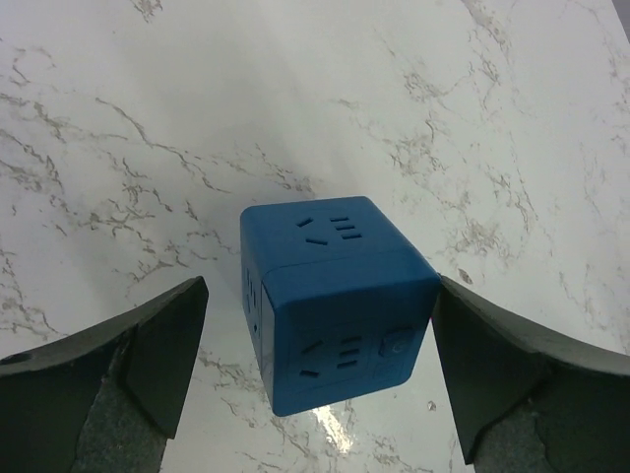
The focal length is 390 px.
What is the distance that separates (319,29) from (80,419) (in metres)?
0.213

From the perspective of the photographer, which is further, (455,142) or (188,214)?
(455,142)

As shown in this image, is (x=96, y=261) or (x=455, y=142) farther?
(x=455, y=142)

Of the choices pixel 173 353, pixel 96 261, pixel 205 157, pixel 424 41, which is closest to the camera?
pixel 173 353

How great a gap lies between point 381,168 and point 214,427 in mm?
160

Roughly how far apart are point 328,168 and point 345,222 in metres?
0.065

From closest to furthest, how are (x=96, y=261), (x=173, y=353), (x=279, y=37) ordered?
(x=173, y=353) < (x=96, y=261) < (x=279, y=37)

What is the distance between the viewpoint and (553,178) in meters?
0.284

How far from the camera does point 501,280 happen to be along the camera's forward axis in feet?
0.838

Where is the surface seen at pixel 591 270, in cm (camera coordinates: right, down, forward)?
(20.8, 2.5, 29.3)

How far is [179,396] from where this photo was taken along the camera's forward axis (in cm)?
12.1

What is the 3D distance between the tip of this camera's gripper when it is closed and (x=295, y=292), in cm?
3.2

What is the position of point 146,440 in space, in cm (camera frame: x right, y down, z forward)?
(-4.5, 5.2, 9.8)

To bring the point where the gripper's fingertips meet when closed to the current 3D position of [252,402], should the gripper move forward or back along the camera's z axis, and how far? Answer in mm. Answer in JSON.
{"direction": "forward", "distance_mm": 36}

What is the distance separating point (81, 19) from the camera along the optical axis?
0.553 ft

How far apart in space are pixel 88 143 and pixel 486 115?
0.238 metres

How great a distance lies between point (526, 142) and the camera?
275 mm

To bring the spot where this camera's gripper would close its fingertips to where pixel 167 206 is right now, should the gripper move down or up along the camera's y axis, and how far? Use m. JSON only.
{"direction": "up", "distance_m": 0.033}

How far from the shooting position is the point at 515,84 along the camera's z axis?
10.84 inches

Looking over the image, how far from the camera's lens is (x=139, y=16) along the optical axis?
178 mm

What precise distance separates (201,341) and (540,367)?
14.5 centimetres

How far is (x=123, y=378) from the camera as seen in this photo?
87 millimetres

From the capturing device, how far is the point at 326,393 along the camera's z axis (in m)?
0.143

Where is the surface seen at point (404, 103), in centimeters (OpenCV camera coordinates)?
(5.1, -8.2, 23.5)

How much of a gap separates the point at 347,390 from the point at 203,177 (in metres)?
0.116

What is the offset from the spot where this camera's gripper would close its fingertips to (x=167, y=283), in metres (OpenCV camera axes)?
(-0.068, 0.002, 0.025)
